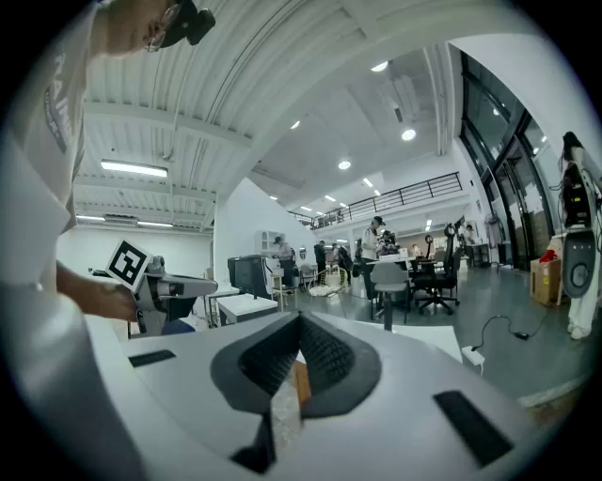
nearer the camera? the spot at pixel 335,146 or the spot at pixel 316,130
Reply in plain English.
For the spot at pixel 335,146 versus the spot at pixel 316,130, closer to the camera is the spot at pixel 316,130.
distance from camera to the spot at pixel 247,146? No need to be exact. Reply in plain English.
The z-distance from the camera to the spot at pixel 247,146 is 1.7 m.
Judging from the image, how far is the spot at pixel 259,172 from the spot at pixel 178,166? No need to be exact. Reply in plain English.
The spot at pixel 259,172 and the spot at pixel 178,166 are 4.6 m apart.
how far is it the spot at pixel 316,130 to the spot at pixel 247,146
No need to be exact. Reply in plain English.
The spot at pixel 316,130 and the spot at pixel 247,146 sit about 4.0 m from each other.
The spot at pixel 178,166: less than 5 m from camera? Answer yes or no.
yes
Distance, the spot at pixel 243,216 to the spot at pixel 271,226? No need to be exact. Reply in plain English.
The spot at pixel 243,216 and the spot at pixel 271,226 are 0.9 m apart.
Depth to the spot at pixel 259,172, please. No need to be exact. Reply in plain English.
The distance between the camera and the spot at pixel 259,172 comes out to 6.1 m.
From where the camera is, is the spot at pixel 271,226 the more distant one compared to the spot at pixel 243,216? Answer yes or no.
yes
